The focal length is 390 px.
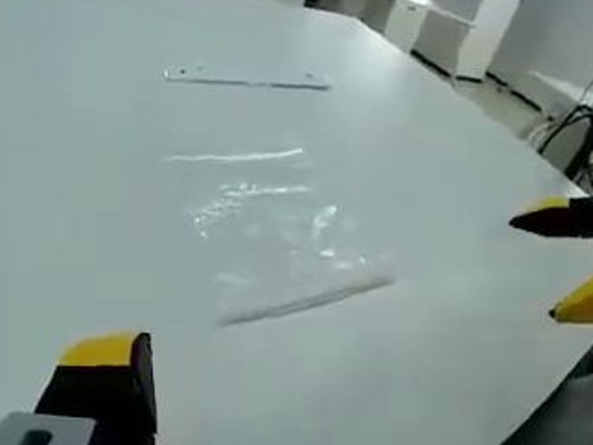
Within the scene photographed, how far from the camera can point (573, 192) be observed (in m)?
0.639

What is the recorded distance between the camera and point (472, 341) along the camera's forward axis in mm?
317

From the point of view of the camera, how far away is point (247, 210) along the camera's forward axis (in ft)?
1.225

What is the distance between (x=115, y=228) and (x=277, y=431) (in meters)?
0.202

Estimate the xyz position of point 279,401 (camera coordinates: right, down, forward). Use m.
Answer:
(-0.016, 0.121, 0.243)

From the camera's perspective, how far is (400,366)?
28.4 cm

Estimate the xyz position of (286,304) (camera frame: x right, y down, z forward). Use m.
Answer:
(-0.009, 0.065, 0.307)

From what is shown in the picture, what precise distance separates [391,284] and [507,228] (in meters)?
0.234

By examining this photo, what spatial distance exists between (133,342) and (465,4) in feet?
14.421

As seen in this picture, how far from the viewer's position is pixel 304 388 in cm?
25.4

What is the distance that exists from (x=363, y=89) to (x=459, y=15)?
12.075ft

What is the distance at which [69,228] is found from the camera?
0.949 ft

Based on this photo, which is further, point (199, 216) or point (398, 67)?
point (398, 67)

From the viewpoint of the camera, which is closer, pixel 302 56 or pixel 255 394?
pixel 255 394

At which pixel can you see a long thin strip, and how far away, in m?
(244, 81), 0.581 m

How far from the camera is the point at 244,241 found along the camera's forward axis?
0.343m

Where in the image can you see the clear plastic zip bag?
(266, 232)

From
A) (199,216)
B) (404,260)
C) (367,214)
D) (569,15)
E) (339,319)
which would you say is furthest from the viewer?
(569,15)

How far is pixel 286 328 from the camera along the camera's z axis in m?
0.290
